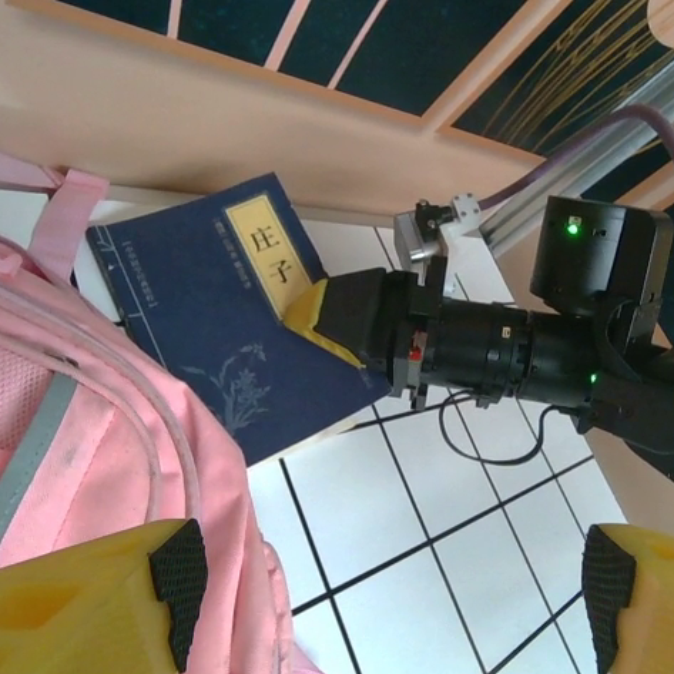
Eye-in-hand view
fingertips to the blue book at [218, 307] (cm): 30.7
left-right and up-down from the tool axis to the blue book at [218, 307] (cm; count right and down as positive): (-11.3, 7.1)
